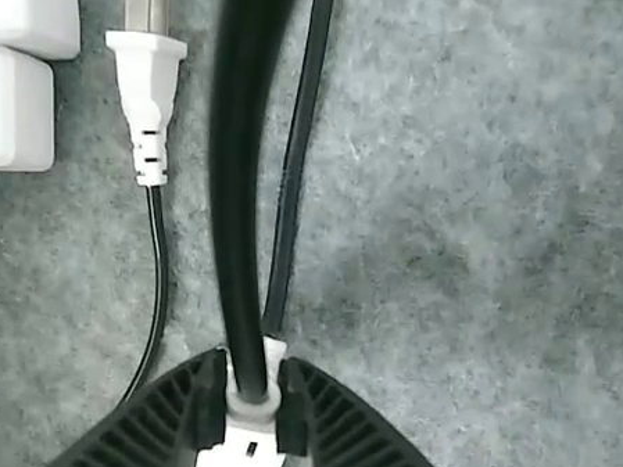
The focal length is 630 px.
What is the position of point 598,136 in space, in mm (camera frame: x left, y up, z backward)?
(-74, 25, -169)

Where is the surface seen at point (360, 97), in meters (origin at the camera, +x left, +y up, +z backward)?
(-0.013, 0.037, -0.173)

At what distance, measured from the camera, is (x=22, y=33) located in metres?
0.153

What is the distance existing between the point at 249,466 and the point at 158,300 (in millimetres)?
53

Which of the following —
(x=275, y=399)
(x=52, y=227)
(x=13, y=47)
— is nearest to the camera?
(x=275, y=399)

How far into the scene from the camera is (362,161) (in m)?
0.174

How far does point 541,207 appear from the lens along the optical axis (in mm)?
171

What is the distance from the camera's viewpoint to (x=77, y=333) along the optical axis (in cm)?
18.6

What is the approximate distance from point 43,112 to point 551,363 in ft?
0.503

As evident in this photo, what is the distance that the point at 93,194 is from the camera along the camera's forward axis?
0.598ft

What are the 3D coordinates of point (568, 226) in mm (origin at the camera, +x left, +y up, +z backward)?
(-67, 2, -171)

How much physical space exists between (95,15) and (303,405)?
12.7 centimetres

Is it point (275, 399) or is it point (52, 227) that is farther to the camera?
point (52, 227)

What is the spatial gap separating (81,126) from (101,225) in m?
0.029

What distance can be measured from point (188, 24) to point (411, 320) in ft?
0.336

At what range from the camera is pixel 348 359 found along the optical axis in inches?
7.00

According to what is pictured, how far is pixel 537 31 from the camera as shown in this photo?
16.8 centimetres

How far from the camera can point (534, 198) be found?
17.1cm

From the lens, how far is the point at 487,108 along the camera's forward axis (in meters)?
0.170

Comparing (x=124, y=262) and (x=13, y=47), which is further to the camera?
(x=124, y=262)

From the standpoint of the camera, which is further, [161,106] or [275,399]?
[161,106]

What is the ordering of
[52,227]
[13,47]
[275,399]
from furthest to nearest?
1. [52,227]
2. [13,47]
3. [275,399]

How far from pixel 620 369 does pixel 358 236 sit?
0.078 meters
